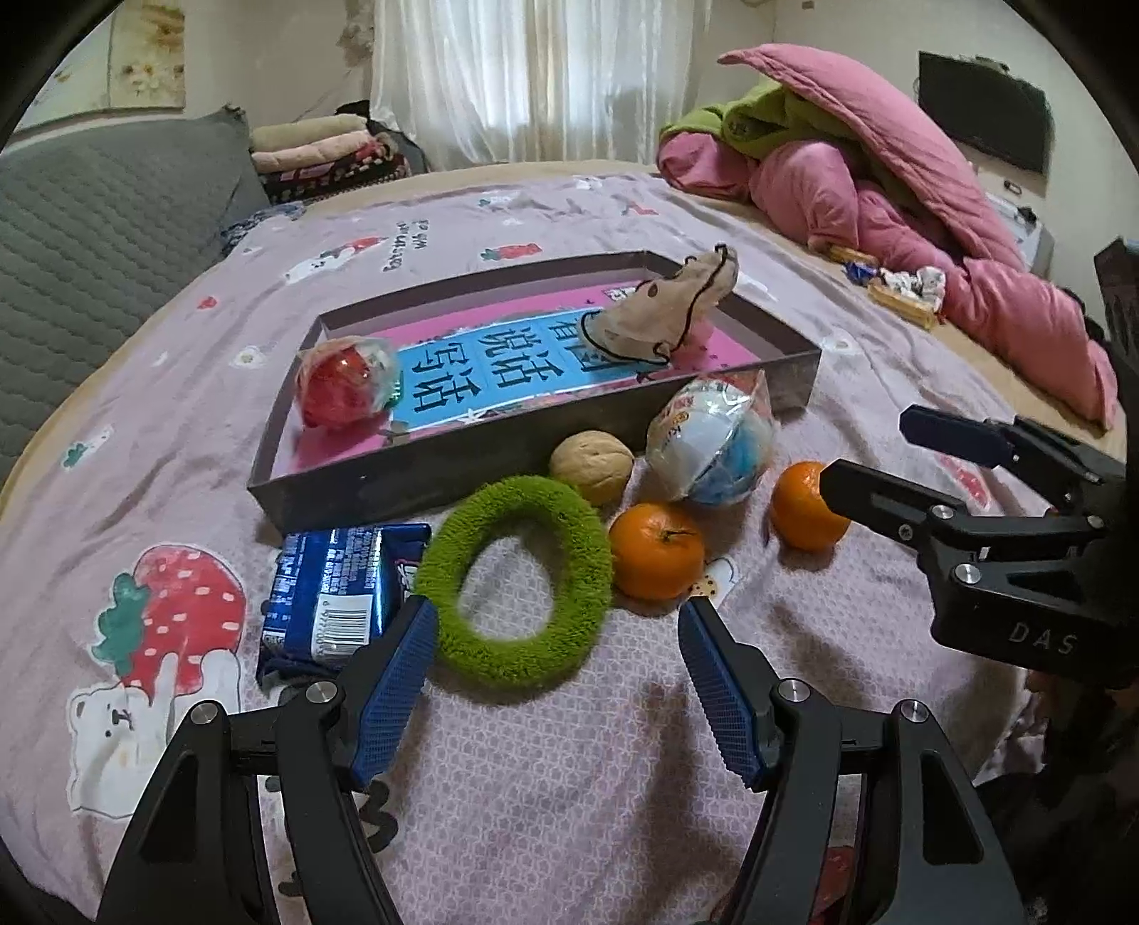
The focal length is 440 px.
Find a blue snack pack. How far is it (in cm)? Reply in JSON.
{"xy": [329, 594], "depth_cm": 13.6}
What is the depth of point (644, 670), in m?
0.14
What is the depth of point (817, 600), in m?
0.15
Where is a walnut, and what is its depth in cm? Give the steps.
Location: (591, 467)
Edges: (561, 442), (626, 488)
Size in the image = sqrt((626 - 561)^2 + (488 - 442)^2) = 80 px
Physical size: about 3.2 cm
Distance = focal length * physical size / size in the image = 440 * 3.2 / 80 = 17.6 cm
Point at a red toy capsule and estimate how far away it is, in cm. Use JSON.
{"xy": [346, 379], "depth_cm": 19.7}
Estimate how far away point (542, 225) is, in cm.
55.1
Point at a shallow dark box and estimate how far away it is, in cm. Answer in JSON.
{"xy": [455, 455], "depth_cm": 17.8}
